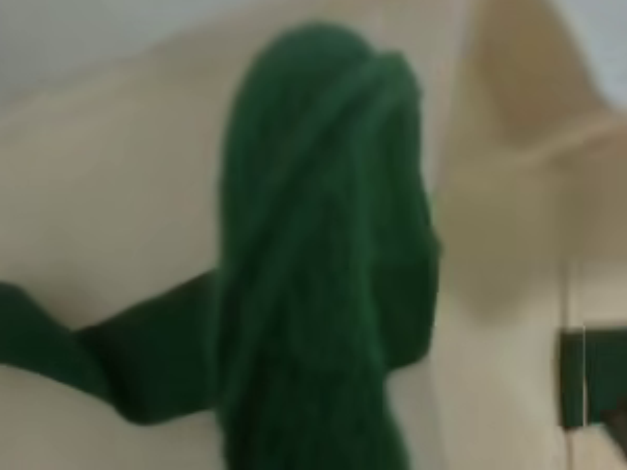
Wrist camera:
real distance the surface at (x=15, y=84) to the surface at (x=55, y=103) - 1.0 inches
point-to-point distance the surface at (x=36, y=310)–the surface at (x=596, y=266) - 7.9 inches
spatial distance the surface at (x=155, y=130) to the surface at (x=222, y=5) - 2.9 inches
the surface at (x=544, y=149) depth (from camera) - 18.3 inches
sensor-to-surface at (x=155, y=130) distance - 17.5 inches
